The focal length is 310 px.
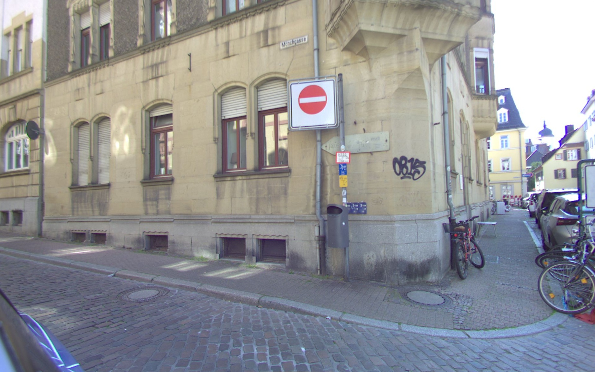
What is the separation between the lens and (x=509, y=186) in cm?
3881

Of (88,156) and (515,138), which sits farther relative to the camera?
(515,138)

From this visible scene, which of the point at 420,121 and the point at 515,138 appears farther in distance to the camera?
the point at 515,138

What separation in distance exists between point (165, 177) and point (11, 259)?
380 centimetres

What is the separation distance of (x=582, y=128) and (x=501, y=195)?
23843 mm

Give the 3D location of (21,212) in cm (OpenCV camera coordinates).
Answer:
(-924, 93, 1054)

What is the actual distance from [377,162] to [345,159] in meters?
0.55

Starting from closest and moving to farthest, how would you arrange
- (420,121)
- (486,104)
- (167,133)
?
1. (420,121)
2. (167,133)
3. (486,104)

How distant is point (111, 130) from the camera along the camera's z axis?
28.2ft

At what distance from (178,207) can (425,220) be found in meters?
5.45

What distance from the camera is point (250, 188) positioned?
6.46m

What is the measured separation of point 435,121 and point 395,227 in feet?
6.88

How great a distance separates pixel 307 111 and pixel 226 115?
2330 millimetres

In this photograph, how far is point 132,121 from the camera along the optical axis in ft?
26.9

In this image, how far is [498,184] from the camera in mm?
39246

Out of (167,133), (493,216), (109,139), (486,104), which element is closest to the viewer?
(167,133)

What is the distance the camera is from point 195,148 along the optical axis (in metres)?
7.21

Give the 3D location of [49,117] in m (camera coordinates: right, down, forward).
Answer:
(-7.89, -2.11, 10.03)

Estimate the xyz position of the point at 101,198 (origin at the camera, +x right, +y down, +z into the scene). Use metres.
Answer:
(-5.41, 0.38, 8.73)

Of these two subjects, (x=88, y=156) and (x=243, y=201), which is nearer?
(x=243, y=201)

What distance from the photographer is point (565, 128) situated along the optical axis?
54.9m

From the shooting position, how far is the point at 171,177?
786 centimetres

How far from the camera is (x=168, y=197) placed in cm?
754
